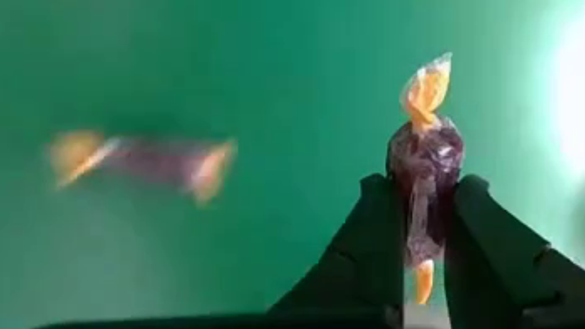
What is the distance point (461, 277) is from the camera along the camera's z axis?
3.12 inches

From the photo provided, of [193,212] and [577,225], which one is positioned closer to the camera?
[193,212]

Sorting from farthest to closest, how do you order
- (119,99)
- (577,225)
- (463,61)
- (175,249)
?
(577,225) → (463,61) → (175,249) → (119,99)

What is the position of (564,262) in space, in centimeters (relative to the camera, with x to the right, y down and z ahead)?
(3.5, 1.3, 6.7)

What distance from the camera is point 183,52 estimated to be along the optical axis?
0.20 metres

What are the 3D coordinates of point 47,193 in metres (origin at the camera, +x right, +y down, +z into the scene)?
(-0.078, 0.009, 0.194)

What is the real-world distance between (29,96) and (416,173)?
0.453ft

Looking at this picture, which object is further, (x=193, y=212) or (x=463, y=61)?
(x=463, y=61)

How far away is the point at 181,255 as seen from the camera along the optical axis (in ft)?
0.71

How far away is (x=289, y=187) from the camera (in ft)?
0.75

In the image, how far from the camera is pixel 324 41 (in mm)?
220

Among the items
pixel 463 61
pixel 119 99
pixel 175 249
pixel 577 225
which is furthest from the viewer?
pixel 577 225

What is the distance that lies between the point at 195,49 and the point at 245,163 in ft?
0.16

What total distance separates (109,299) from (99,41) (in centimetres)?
9.1

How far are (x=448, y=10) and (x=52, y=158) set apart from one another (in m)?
0.17

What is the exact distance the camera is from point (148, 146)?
19.8 cm

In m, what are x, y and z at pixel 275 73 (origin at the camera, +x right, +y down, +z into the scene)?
(-0.006, -0.036, 0.215)

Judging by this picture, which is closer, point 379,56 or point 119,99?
point 119,99

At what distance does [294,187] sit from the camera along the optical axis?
23.0 centimetres

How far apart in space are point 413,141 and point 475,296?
35 millimetres

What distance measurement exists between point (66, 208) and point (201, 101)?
0.186ft

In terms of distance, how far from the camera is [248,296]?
23.2 cm

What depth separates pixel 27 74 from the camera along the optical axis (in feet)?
0.60
